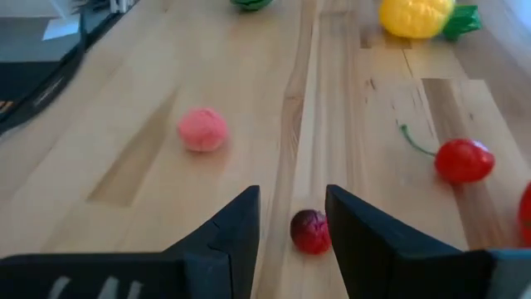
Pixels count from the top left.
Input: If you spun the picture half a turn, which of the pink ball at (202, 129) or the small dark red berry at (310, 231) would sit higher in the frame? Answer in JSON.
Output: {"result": "the small dark red berry"}
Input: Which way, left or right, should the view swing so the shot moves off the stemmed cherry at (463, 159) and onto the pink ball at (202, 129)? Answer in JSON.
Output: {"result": "left"}
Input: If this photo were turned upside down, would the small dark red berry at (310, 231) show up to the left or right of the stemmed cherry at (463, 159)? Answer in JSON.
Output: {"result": "right"}
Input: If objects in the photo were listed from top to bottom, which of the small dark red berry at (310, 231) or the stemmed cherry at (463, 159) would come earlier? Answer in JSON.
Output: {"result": "the stemmed cherry"}
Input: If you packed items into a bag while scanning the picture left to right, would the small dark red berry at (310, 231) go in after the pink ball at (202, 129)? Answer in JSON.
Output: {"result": "yes"}
